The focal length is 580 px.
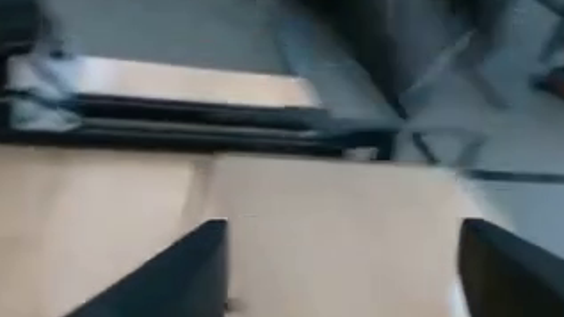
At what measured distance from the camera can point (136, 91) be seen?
0.664 meters

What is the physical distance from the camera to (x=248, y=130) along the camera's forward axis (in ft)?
2.111

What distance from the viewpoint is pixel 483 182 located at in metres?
2.317

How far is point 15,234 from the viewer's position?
1.532 feet

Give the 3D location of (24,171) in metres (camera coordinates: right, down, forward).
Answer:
(-0.233, 0.012, 0.525)

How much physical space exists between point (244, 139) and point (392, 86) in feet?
1.370

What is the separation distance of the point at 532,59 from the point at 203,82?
324.2 cm

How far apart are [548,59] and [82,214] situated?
3.313 meters

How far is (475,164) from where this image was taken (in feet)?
7.900

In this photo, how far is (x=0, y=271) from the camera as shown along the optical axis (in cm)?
43.5

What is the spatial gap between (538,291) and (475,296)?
2.1 centimetres

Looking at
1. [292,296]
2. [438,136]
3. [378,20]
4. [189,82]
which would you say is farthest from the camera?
[438,136]

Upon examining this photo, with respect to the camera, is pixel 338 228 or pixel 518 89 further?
pixel 518 89

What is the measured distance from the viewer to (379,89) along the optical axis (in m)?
0.221

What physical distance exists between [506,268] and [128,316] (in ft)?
0.179

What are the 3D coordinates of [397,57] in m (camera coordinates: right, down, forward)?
(0.043, -0.037, 0.212)

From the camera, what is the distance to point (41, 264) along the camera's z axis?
450mm

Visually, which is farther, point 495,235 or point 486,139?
point 486,139

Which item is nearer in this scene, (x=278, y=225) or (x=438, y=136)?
(x=278, y=225)

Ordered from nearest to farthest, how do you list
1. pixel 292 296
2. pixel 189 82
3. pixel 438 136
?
pixel 292 296
pixel 189 82
pixel 438 136

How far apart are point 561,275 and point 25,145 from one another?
55.2 centimetres

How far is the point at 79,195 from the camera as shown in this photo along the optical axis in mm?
521

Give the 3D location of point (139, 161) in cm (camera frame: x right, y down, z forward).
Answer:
(-14.1, 0.2, 57.8)
